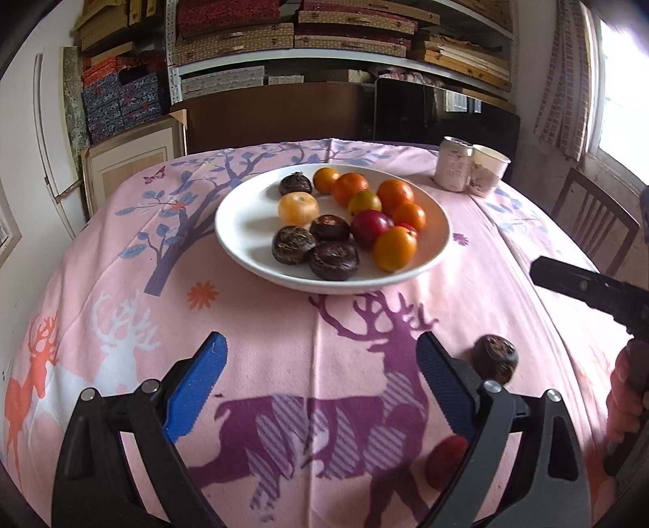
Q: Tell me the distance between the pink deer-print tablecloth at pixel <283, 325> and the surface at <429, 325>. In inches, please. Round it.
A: 5
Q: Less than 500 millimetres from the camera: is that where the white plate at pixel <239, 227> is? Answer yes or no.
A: Yes
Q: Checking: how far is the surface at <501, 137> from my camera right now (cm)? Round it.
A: 103
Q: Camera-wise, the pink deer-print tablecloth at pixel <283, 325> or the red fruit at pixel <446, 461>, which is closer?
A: red fruit
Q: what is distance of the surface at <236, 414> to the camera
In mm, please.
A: 137
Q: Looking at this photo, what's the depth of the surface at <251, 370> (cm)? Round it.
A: 16
